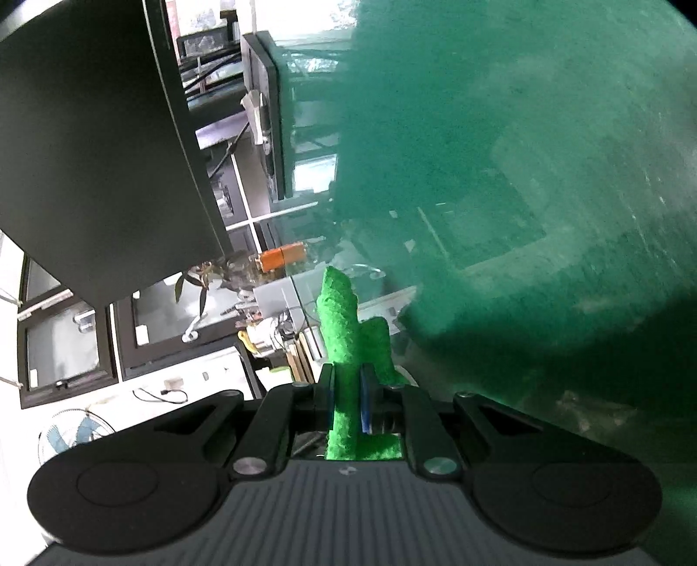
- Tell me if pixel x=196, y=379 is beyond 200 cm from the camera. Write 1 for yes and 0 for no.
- 0
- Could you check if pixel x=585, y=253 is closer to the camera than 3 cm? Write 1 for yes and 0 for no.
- 0
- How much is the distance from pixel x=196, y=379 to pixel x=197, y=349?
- Around 18.4 cm
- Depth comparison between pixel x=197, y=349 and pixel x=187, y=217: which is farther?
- Pixel x=197, y=349
